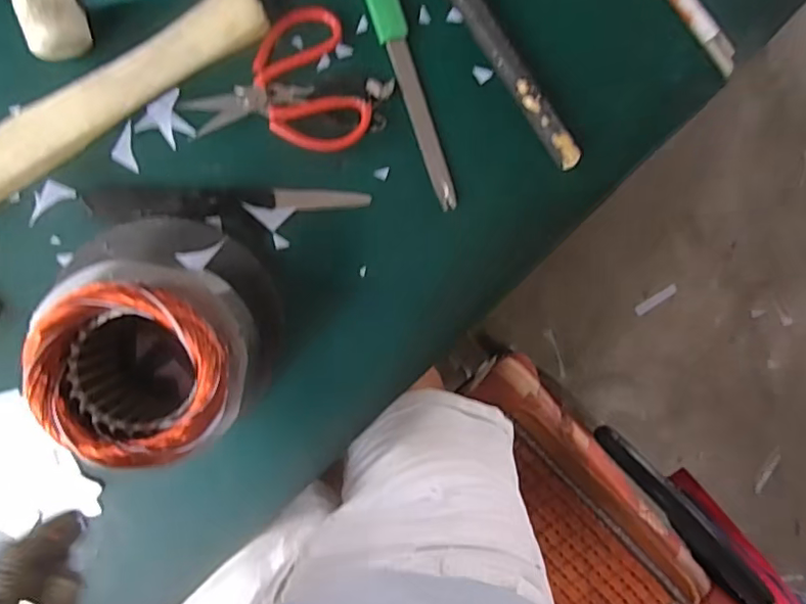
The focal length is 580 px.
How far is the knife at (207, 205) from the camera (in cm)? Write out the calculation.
Opposite edges: (83, 201), (370, 201)
Physical size parallel to the image plane ≈ 25.3 cm
Apparent size = 370 − 83 = 287 px
Distance = focal length × physical size ÷ apparent size = 580 × 25.3 ÷ 287 = 51.1 cm
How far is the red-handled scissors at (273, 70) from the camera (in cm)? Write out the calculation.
Opposite edges: (186, 106), (374, 106)
Physical size parallel to the image plane ≈ 16.2 cm
Apparent size = 374 − 186 = 188 px
Distance = focal length × physical size ÷ apparent size = 580 × 16.2 ÷ 188 = 50.0 cm
